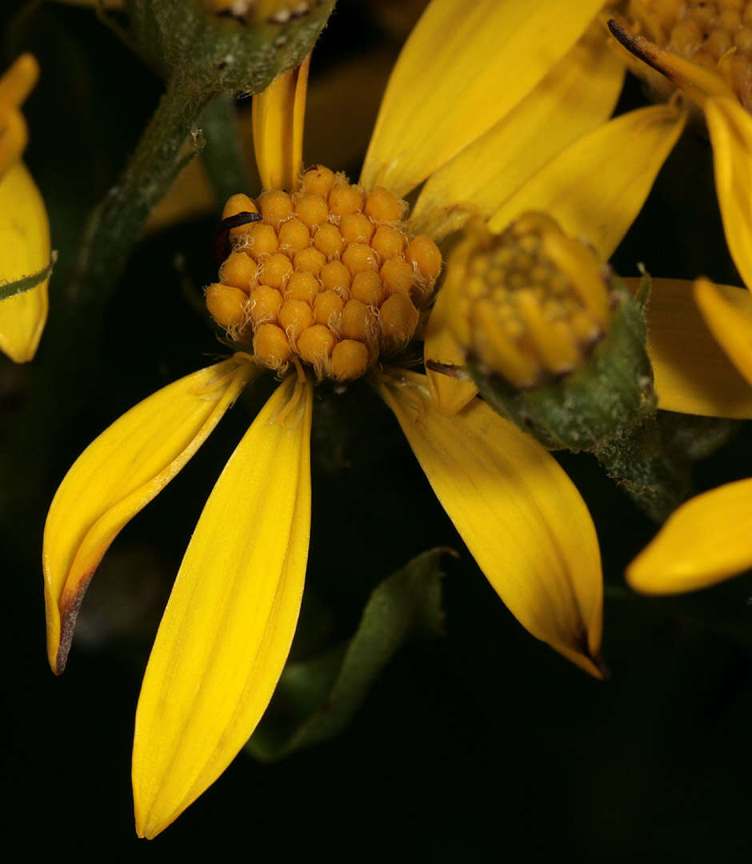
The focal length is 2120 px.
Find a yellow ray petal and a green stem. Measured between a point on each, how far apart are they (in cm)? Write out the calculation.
Yellow ray petal: pixel (226, 615), depth ≈ 6.2 cm
Green stem: pixel (135, 195), depth ≈ 6.7 cm
Difference in the image plane ≈ 1.3 cm
Depth difference = 6.7 − 6.2 = 0.5 cm
Total distance = √(difference in the image plane² + depth difference²) = √(1.3² + 0.5²) = 1.4 cm
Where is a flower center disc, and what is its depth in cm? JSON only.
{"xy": [323, 277], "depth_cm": 6.7}
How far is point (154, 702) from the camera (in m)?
0.06
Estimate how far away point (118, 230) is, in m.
0.07
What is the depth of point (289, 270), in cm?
6.7
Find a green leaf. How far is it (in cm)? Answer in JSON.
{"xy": [352, 662], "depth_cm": 6.4}
